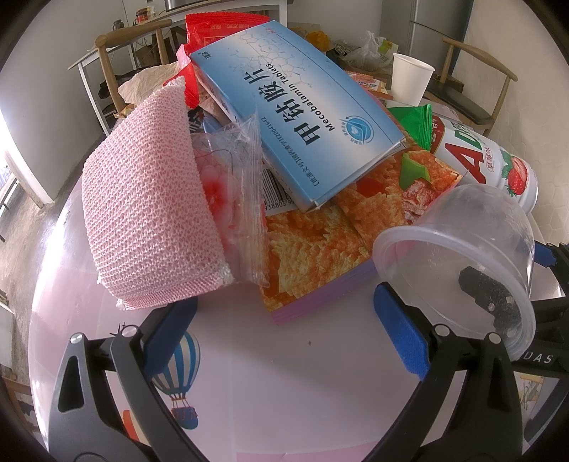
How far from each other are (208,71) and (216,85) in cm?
1.5

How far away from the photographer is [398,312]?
0.078m

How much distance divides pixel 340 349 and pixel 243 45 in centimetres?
19.4

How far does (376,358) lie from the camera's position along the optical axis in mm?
97

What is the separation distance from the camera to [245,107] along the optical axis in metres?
0.101

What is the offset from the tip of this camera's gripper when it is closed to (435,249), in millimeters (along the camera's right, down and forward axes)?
(107, -19, 0)

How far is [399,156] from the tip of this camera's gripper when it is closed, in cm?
11.6

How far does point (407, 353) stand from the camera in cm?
6.4

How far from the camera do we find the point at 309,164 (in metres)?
0.101

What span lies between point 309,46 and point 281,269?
14.7 centimetres

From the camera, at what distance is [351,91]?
109 mm

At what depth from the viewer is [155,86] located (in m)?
0.131

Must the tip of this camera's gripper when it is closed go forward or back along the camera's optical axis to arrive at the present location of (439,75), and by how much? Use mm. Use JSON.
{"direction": "forward", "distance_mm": 621}

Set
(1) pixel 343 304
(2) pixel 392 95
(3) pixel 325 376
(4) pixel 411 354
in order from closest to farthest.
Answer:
(4) pixel 411 354, (3) pixel 325 376, (1) pixel 343 304, (2) pixel 392 95

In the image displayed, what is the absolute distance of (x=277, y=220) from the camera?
0.117 metres

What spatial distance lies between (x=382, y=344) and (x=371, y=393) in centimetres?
3.0

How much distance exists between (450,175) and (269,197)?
4.74 inches

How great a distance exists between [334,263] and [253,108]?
9.1 cm

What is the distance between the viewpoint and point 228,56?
0.102 meters

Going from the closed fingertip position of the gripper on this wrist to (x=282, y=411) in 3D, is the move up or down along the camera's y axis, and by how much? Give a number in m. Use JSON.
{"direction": "down", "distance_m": 0.060}

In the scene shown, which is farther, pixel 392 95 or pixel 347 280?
pixel 392 95

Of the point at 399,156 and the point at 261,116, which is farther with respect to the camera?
the point at 399,156

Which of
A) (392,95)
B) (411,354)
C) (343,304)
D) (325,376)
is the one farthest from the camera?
(392,95)

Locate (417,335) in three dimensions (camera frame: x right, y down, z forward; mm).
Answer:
(46, 38, 60)

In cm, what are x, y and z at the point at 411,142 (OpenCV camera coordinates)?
(9.3, -6.3, 13.4)

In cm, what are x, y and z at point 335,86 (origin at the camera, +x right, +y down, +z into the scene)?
(2.9, -8.3, 10.8)

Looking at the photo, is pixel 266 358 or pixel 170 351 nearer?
pixel 170 351
